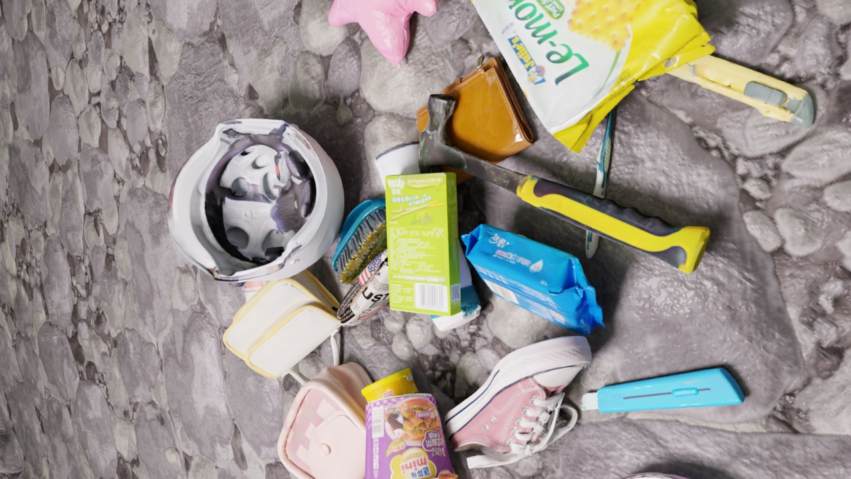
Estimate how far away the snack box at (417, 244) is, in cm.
68.3
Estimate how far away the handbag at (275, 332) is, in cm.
91.2
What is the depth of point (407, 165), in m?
0.700
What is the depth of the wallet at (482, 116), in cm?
69.3
